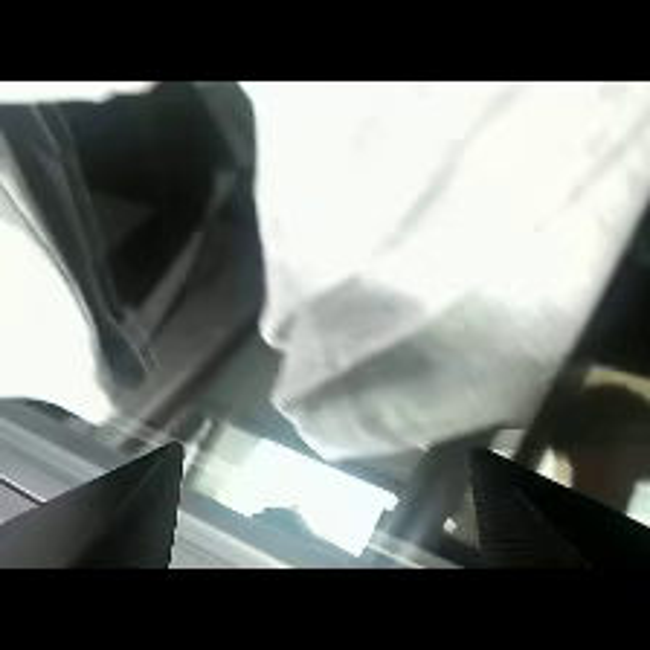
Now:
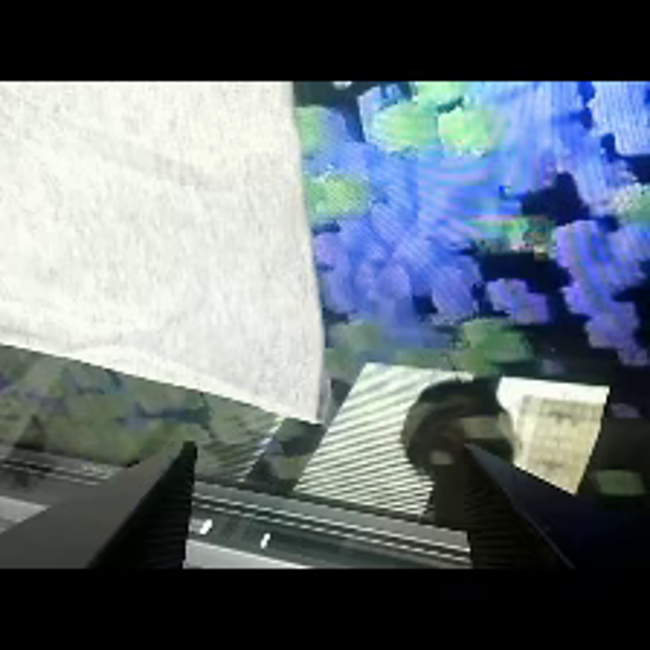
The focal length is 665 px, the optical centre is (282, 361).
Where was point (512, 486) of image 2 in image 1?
on the gripper
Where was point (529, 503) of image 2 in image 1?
on the gripper
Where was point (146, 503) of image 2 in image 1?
on the gripper
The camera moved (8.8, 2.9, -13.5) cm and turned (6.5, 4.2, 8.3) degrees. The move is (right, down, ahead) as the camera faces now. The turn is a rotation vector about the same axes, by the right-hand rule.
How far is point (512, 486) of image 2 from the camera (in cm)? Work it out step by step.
Same point in image 1: it moves with the camera, so can't triangulate
Estimated depth ≈ 13.4 cm
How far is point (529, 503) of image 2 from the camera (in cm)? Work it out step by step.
Same point in image 1: it moves with the camera, so can't triangulate
Estimated depth ≈ 12.4 cm
